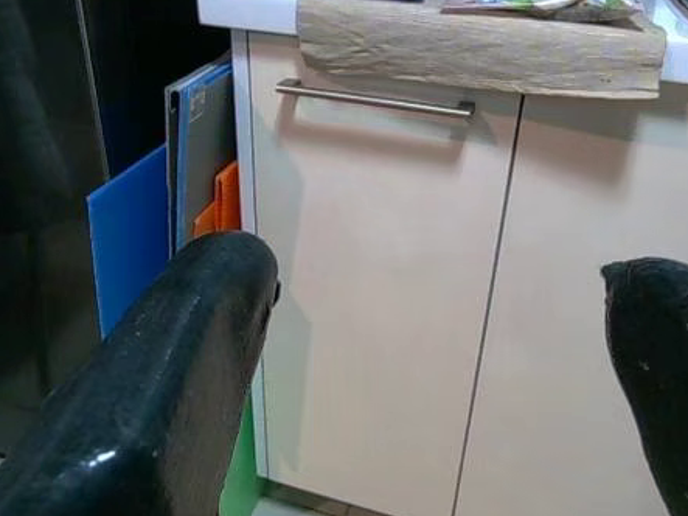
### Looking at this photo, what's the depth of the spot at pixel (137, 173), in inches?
24.3 in

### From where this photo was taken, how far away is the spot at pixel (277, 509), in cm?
98.5 cm

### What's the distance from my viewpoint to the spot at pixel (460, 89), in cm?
56.8 cm

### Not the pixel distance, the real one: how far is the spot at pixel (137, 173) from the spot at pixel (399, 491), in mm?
549 mm

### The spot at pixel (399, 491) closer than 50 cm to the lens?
No

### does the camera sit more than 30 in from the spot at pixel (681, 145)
No

